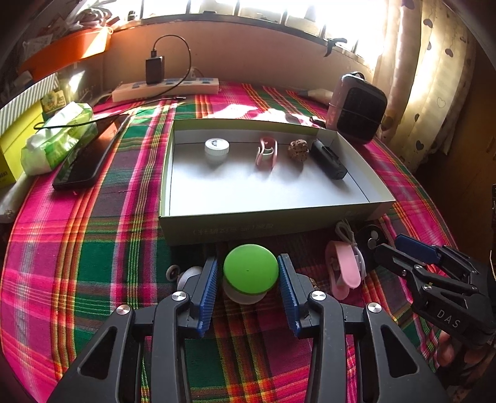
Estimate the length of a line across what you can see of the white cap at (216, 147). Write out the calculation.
Physical span ≈ 2.7 cm
Edges: (204, 147), (229, 147)
Span in pixels = 229 − 204 = 25 px
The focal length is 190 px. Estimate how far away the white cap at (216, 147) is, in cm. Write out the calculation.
Depth = focal length × physical span / span in pixels = 190 × 2.7 / 25 = 20.5 cm
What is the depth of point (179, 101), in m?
0.316
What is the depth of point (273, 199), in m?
0.189
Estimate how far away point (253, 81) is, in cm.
49.2
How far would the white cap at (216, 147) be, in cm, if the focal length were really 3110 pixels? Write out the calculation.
Depth = focal length × physical span / span in pixels = 3110 × 2.7 / 25 = 335.9 cm
